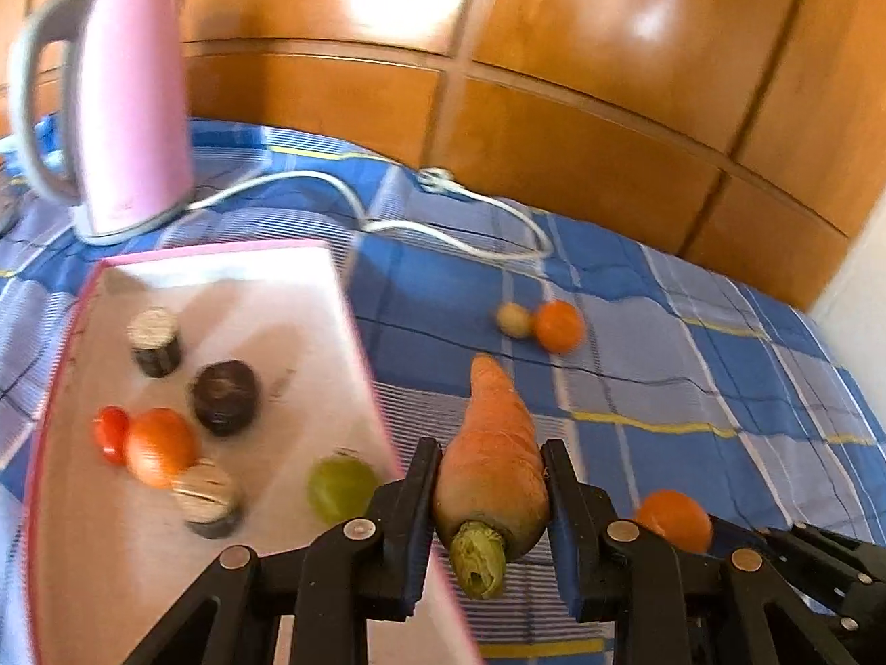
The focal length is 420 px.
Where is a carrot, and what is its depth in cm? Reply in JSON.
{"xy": [490, 500], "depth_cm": 9.1}
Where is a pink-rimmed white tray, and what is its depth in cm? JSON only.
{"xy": [317, 368], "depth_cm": 23.5}
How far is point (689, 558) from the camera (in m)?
0.071
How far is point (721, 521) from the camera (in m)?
0.163
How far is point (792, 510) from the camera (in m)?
0.251
